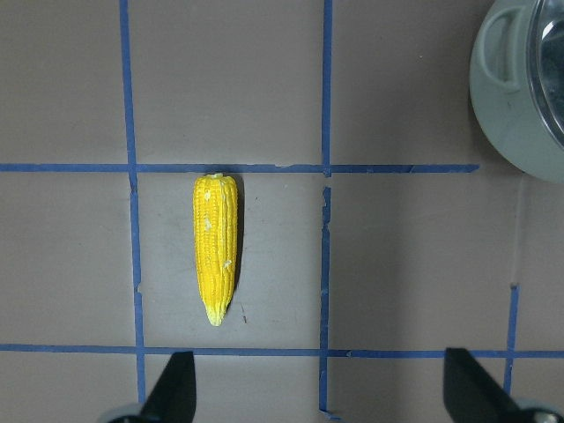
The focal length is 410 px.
If a push sent the corn sliding toward the lid, which direction would it head from the camera's viewpoint, right or left?
right
To crop the lid out of the photo while keeping the corn, which edge should you trim from: bottom or top?
top
If y coordinates were measured upward from the bottom edge of the photo, which of the lid or the corn would have the smaller y?
the corn
If x increases rightward in the image, is the image x of the corn minus the image x of the lid negative or positive?
negative
